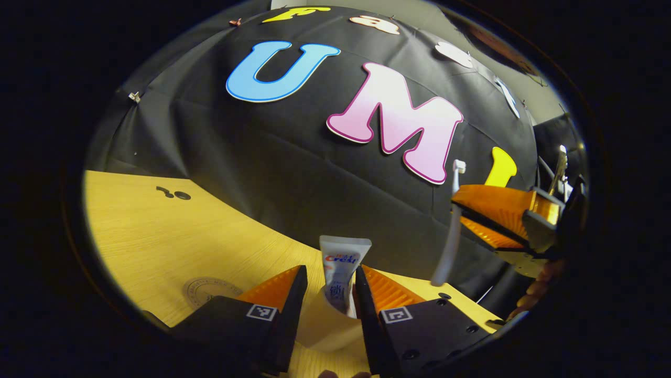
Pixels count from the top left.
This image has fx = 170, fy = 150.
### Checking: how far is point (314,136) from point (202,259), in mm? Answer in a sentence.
Point (314,136) and point (202,259) are 384 mm apart.

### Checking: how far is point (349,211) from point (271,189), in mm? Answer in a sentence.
Point (349,211) and point (271,189) are 223 mm apart.

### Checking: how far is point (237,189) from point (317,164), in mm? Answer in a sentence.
Point (237,189) and point (317,164) are 265 mm apart.

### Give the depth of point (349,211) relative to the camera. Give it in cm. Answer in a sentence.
Relative to the camera, point (349,211) sits at a depth of 43.6 cm.

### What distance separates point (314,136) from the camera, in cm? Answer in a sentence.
From the lens, point (314,136) is about 39.2 cm away.

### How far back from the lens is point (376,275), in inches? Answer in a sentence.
Point (376,275) is at a depth of 4.8 in.

